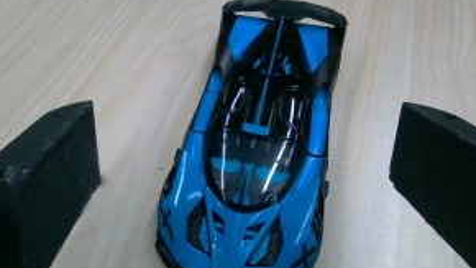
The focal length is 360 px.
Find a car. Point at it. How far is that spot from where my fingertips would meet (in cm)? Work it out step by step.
Where the fingertips would meet: pixel (243, 119), depth ≈ 11.4 cm
Car: pixel (240, 204), depth ≈ 14.6 cm
Forward = object depth - fingertip depth = 14.6 - 11.4 = 3.2 cm
Right of the fingertips ≈ 0.1 cm
Down from the fingertips ≈ 3.7 cm
Straight-line distance = sqrt(forward^2 + right^2 + down^2) = sqrt(3.2^2 + 0.1^2 + 3.7^2) = 4.9 cm
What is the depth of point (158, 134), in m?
0.194
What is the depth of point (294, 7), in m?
0.199
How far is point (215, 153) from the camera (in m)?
0.159
